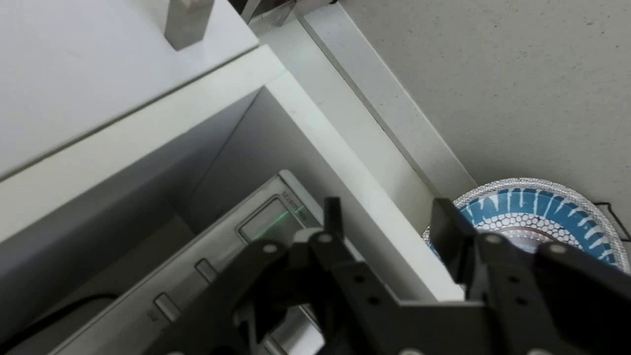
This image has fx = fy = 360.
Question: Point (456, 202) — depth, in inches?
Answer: Roughly 24.2 in.

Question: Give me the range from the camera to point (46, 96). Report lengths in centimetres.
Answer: Roughly 13.3 cm.

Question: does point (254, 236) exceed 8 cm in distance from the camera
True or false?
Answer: True.

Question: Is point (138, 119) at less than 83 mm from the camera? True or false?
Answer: False.

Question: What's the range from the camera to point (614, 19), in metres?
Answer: Roughly 0.485 m.

